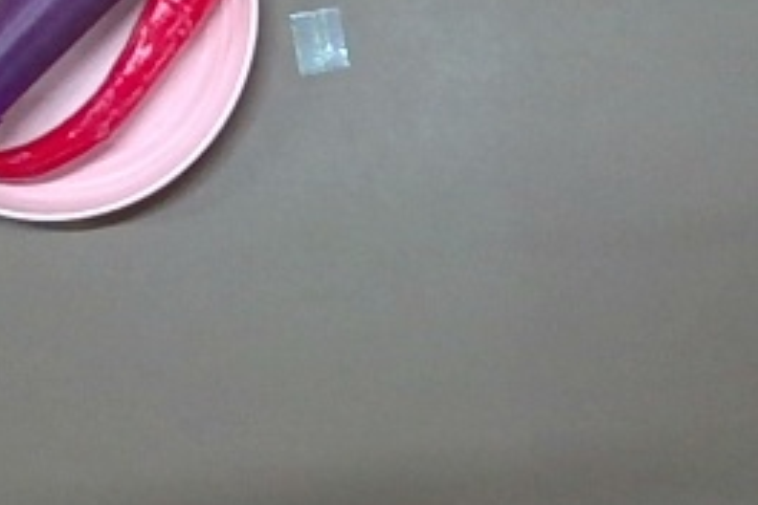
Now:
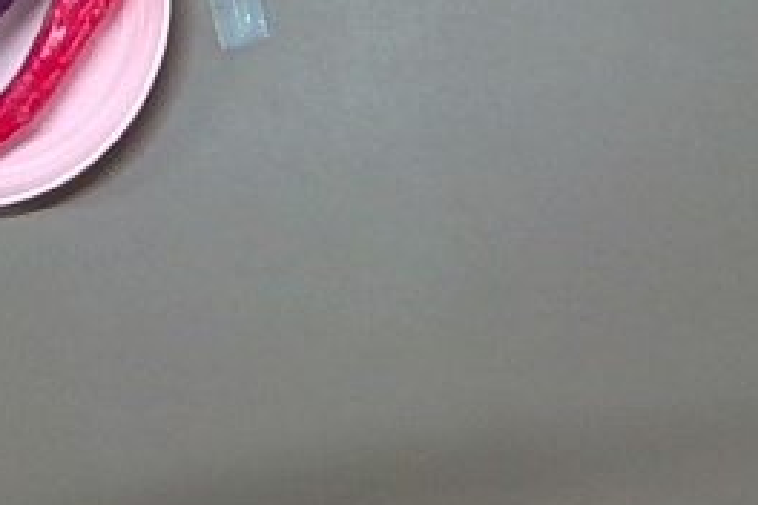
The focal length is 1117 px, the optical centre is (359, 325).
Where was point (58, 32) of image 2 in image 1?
[144, 50]
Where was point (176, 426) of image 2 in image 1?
[234, 448]
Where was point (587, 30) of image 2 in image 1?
[665, 76]
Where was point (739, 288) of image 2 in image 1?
out of view
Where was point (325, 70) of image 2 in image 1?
[404, 102]
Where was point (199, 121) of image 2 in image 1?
[275, 146]
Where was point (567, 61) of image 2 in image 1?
[643, 106]
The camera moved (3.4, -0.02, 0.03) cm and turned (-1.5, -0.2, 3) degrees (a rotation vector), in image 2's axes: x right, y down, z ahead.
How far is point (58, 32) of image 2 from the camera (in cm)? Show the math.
In image 1: (144, 50)
Lens distortion: small
Without the rotation = (144, 50) rotated by (1.5, 0.2, -3) degrees = (132, 31)
Disparity in x = 132 − 58 = 74 px
Pixels from centre = 132 − 359 = -227 px
Depth = (focal length × move right − pixels from centre × move ahead) / disparity = (1117 × 3.4 − (-227) × 0.03) / 74 = (3797.8 − (-6.81)) / 74 = 3804.61 / 74 = 51.4 cm
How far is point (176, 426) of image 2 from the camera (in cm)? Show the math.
In image 1: (234, 448)
Lens distortion: small
Without the rotation = (234, 448) rotated by (1.5, 0.2, -3) degrees = (244, 425)
Disparity in x = 244 − 176 = 68 px
Pixels from centre = 244 − 359 = -115 px
Depth = (focal length × move right − pixels from centre × move ahead) / disparity = (1117 × 3.4 − (-115) × 0.03) / 68 = (3797.8 − (-3.45)) / 68 = 3801.25 / 68 = 55.9 cm
